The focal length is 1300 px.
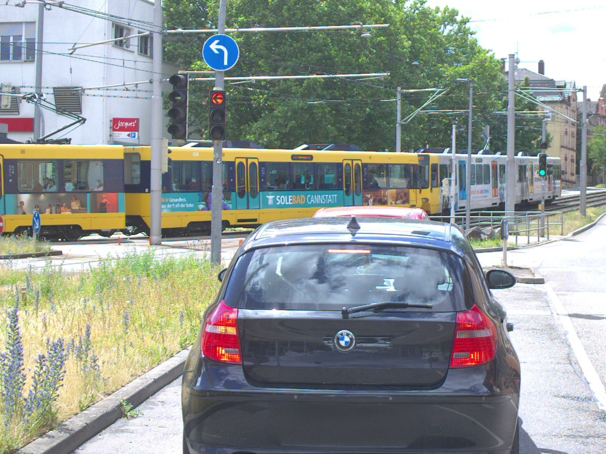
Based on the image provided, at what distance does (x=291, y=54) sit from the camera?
7507 centimetres

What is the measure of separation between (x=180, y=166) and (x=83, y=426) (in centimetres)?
3456

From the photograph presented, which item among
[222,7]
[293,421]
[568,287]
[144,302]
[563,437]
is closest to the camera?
[293,421]

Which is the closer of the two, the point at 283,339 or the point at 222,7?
the point at 283,339

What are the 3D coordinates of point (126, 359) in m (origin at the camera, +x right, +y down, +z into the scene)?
(-1.38, 1.03, 10.15)

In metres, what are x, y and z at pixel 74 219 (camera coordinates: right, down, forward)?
(-8.01, -0.26, 45.52)

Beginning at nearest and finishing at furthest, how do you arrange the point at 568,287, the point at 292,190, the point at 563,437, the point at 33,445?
the point at 33,445 → the point at 563,437 → the point at 568,287 → the point at 292,190

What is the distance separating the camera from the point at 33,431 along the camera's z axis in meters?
7.26

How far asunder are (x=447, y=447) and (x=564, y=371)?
20.6ft

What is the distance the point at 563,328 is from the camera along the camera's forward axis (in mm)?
15917

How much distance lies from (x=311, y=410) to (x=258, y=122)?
238 feet

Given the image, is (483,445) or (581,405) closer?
(483,445)

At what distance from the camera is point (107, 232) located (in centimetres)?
4672

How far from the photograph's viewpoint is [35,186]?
44761 millimetres

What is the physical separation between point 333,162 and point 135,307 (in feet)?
138

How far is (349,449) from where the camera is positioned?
6.06 m

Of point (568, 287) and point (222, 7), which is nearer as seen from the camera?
point (568, 287)

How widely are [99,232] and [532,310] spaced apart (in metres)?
30.4

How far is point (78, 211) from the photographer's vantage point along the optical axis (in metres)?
45.6

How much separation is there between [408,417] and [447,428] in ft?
0.60

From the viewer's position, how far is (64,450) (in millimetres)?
7527

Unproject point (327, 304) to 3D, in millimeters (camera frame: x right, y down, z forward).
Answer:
(126, 394, 6653)

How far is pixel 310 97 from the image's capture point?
72.8 metres
